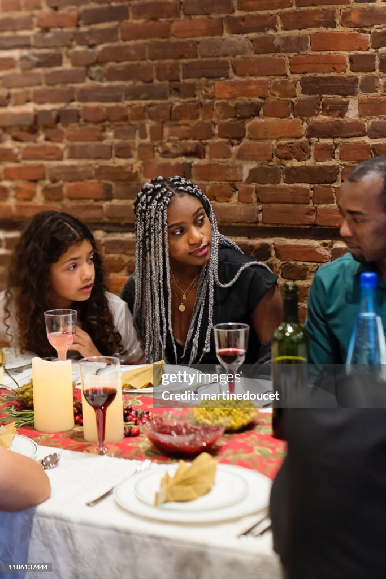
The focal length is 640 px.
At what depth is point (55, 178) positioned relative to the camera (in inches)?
121

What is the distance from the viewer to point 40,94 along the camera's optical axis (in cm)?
306

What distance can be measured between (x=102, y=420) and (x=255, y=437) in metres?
0.32

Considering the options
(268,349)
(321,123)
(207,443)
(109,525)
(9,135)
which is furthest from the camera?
(9,135)

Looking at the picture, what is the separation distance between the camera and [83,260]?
2.21 m

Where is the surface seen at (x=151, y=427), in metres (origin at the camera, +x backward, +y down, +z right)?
(-1.27, 0.27, -0.08)

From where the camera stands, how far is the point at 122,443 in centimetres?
136

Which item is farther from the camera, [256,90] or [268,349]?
[256,90]

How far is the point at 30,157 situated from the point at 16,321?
111 centimetres

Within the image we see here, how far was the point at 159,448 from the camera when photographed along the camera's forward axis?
1.28m

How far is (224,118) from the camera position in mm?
2750

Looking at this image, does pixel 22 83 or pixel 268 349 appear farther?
pixel 22 83

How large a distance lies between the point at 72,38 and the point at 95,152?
53cm

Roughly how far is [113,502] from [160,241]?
52.1 inches

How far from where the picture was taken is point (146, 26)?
2.82 meters

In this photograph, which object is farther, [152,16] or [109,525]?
[152,16]

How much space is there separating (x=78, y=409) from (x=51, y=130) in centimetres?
191

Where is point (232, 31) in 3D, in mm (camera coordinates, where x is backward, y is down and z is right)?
(-2688, -1075, 165)

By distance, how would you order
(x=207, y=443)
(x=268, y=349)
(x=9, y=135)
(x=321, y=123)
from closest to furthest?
(x=207, y=443) → (x=268, y=349) → (x=321, y=123) → (x=9, y=135)

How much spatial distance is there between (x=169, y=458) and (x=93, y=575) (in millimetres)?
283

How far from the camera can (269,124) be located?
8.82ft

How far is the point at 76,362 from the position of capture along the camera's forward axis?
2004mm

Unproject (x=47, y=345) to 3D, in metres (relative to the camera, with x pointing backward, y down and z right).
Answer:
(-2.15, 0.19, -0.49)
